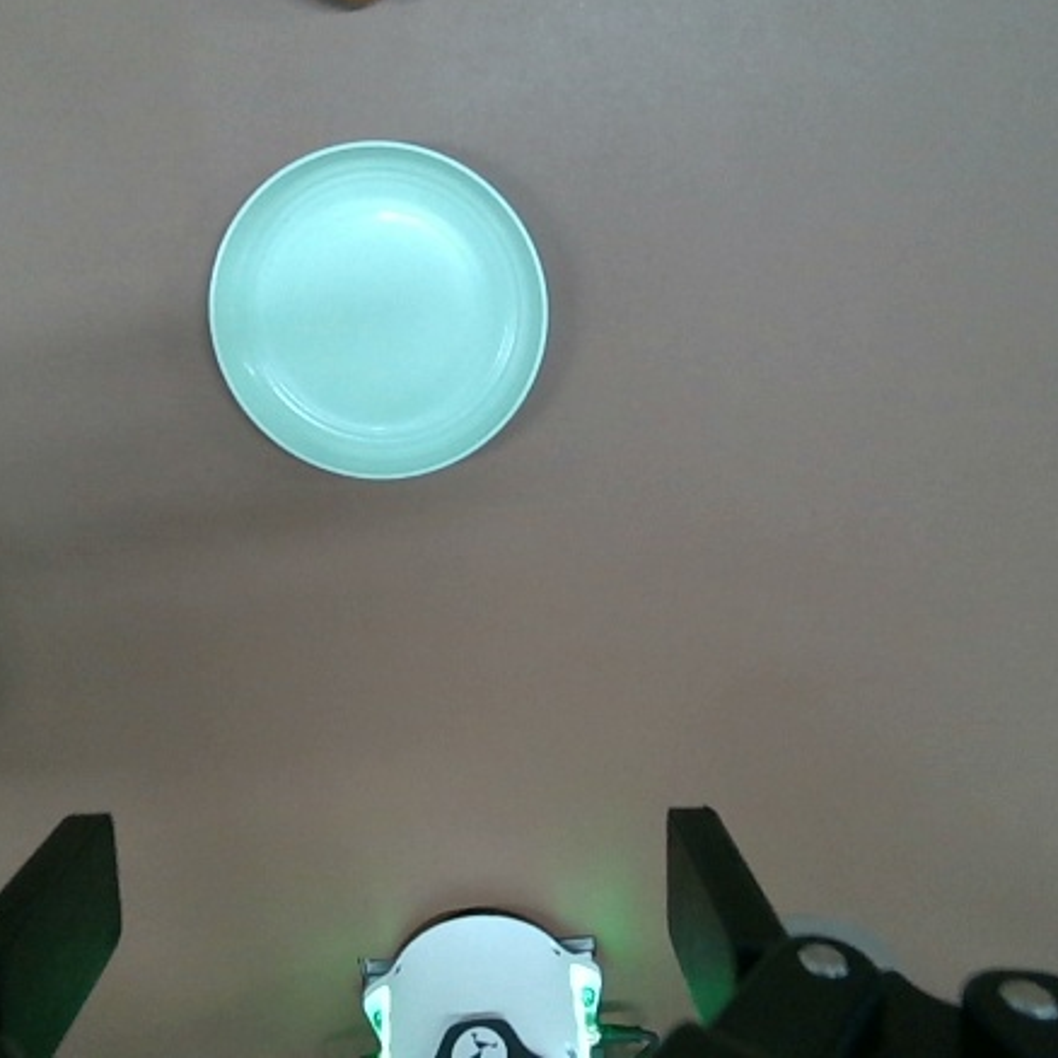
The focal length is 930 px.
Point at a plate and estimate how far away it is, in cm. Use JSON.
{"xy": [378, 298], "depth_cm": 56.0}
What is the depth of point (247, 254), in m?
0.544
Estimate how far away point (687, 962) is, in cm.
12.5
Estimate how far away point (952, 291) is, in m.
0.576
